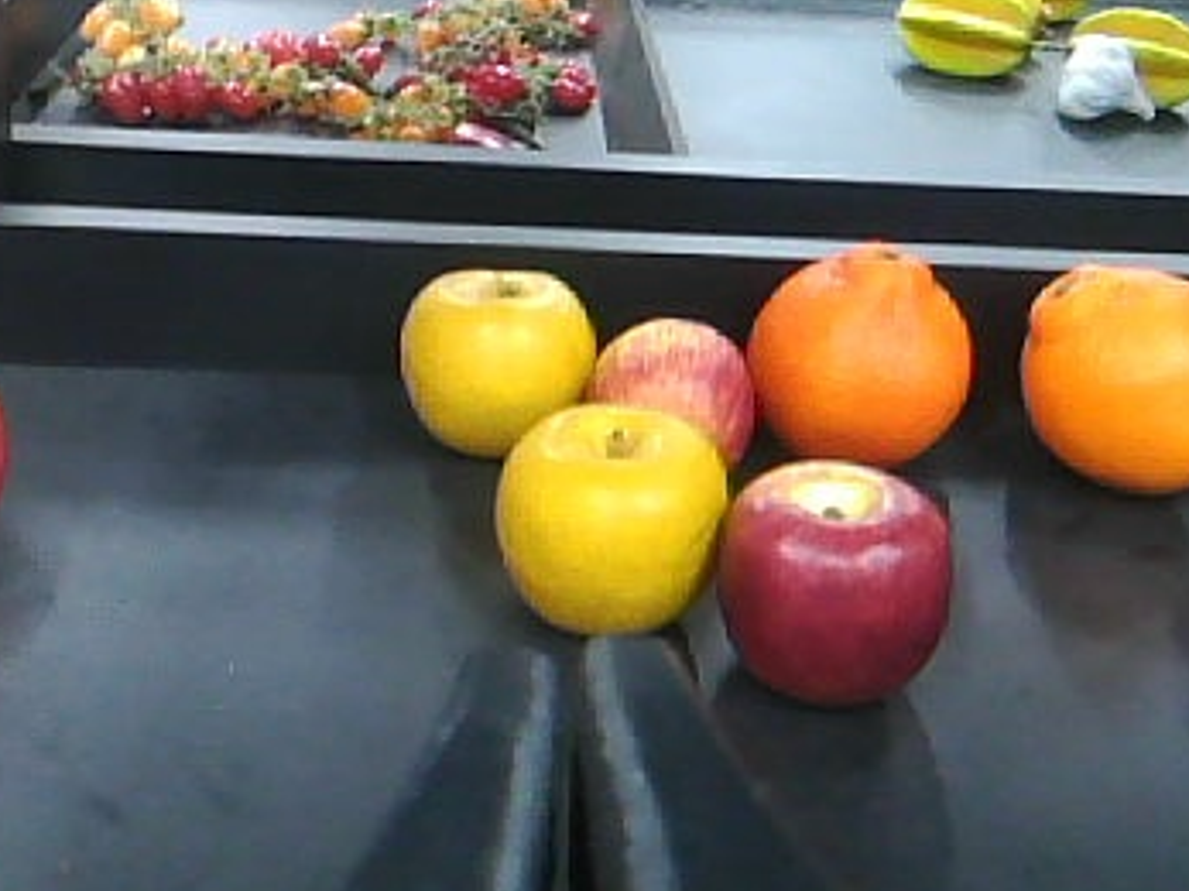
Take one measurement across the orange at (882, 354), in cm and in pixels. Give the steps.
Actual span ≈ 9.2 cm
Edges: (748, 354), (971, 354)
Span in pixels = 971 - 748 = 223 px
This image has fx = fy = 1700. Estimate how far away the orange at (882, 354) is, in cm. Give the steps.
Distance from the camera = focal length × actual span / span in pixels = 1700 × 9.2 / 223 = 70.1 cm
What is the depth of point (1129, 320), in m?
0.686
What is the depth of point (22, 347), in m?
0.764
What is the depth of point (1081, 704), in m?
0.583
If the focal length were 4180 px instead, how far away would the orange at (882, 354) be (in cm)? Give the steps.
Distance from the camera = focal length × actual span / span in pixels = 4180 × 9.2 / 223 = 172.4 cm
